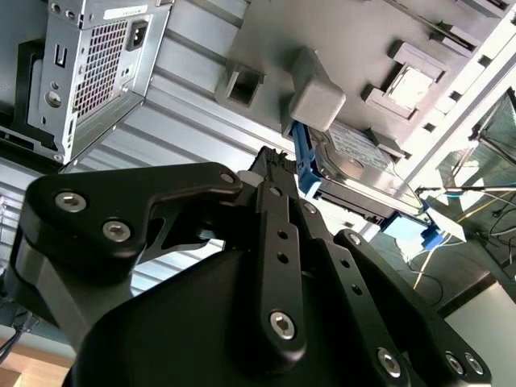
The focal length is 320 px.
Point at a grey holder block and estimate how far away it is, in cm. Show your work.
Pixel: (316, 104)
Opposite edges: (295, 90), (345, 99)
Span in the image = sqrt((345 - 295)^2 + (99 - 90)^2) = 51 px
Actual span ≈ 3.3 cm
Distance from the camera = focal length * actual span / span in the image = 320 * 3.3 / 51 = 20.7 cm
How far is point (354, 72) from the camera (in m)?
0.322
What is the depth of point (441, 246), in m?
1.472
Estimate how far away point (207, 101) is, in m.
0.353
